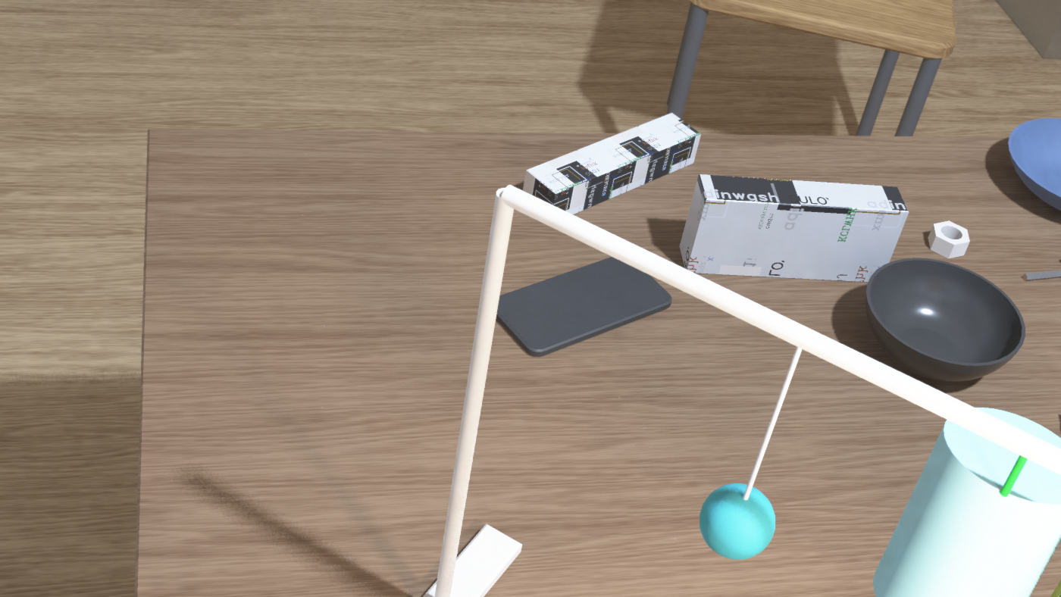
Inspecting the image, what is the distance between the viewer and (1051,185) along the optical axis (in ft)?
4.715

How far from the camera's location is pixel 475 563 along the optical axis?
0.967 meters

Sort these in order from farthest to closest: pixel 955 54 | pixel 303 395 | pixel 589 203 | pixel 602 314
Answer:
pixel 955 54 → pixel 589 203 → pixel 602 314 → pixel 303 395

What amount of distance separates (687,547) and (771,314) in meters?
0.396

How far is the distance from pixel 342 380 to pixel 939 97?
2242 millimetres

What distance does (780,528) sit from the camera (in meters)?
1.045

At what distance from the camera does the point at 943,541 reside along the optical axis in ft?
2.211

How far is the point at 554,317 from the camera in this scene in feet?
3.852

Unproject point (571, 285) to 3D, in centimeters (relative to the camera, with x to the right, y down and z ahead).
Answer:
(3.4, -1.1, 120.8)

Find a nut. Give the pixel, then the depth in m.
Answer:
(948,239), 1.320 m

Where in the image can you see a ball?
[737,522]

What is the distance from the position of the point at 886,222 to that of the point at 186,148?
62.9 cm

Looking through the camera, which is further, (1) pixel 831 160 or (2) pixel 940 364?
(1) pixel 831 160

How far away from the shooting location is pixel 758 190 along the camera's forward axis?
122.3cm

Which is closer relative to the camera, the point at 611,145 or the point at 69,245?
the point at 611,145

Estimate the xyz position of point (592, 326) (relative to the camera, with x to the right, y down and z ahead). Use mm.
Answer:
(51, 23, 1173)

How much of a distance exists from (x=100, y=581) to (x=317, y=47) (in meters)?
1.345

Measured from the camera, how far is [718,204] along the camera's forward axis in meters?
1.207

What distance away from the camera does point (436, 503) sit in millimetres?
1018
